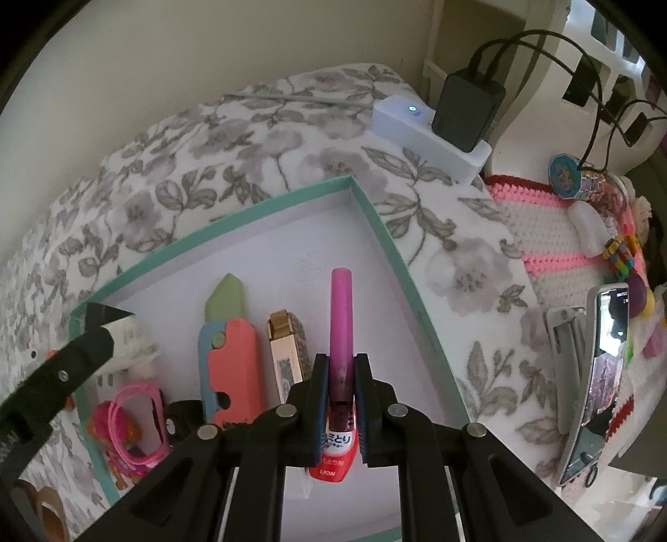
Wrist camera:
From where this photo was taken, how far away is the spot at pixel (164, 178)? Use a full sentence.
The z-distance from the camera to the spot at pixel (164, 178) is 21.0 centimetres.

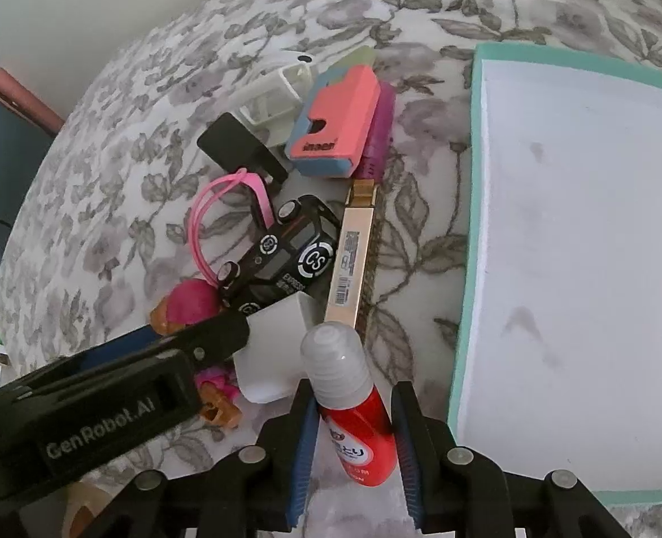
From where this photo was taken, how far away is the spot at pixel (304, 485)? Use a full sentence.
The z-distance from the camera to the spot at pixel (304, 485) is 7.6 centimetres.

